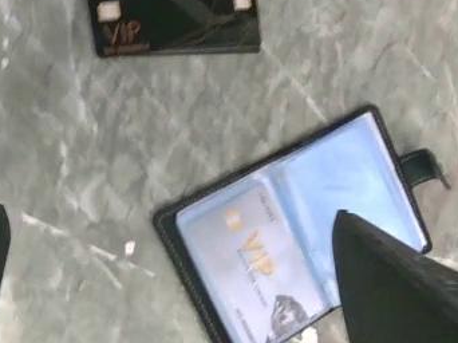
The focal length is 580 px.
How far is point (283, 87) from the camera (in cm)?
35.2
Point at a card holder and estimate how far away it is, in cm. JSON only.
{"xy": [287, 188], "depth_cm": 34.2}
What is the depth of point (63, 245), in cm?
31.6
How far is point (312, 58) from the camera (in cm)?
35.7
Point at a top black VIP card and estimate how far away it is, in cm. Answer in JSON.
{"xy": [172, 7], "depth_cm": 32.9}
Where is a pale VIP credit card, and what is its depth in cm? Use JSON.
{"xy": [259, 279], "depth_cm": 33.9}
